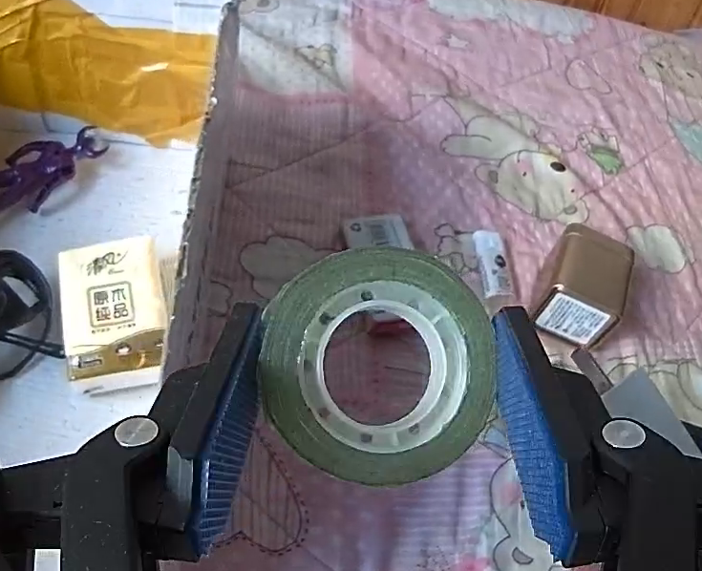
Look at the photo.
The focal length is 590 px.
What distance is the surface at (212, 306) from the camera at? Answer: Its depth is about 310 mm.
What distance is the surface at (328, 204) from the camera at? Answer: Its depth is about 359 mm.
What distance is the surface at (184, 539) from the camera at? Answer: Its depth is about 72 mm.
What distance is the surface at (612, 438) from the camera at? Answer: Its depth is about 80 mm.
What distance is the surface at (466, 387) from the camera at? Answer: Its depth is about 120 mm.
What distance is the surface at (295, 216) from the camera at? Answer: Its depth is about 350 mm.
